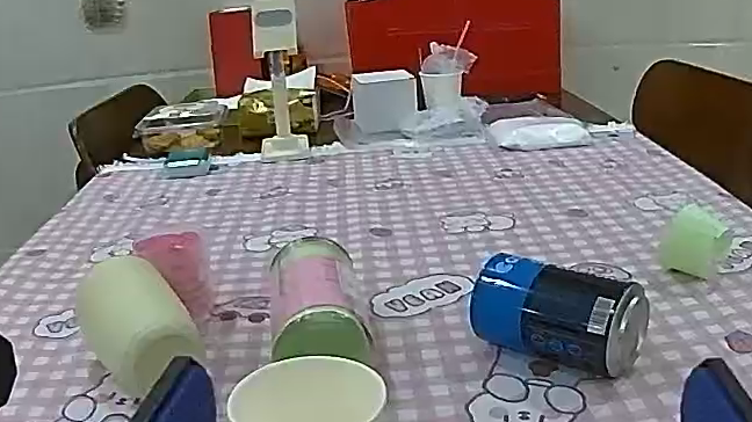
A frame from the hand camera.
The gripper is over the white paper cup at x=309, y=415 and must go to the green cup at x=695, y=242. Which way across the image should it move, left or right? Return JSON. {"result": "right"}
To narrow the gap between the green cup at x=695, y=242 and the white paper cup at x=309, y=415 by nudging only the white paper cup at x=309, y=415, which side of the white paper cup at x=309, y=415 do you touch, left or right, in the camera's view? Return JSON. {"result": "left"}
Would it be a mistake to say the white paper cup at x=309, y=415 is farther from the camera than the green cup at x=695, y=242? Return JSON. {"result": "yes"}
